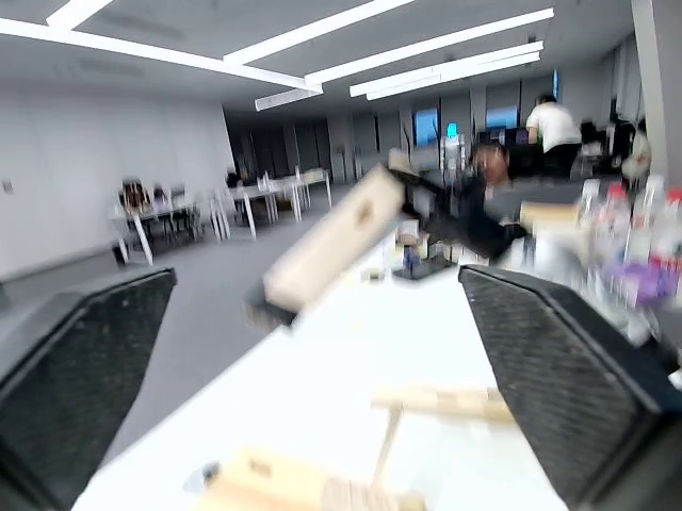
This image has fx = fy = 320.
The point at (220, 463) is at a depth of 44 cm.
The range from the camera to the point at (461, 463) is 40 cm.
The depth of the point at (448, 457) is 41 cm.
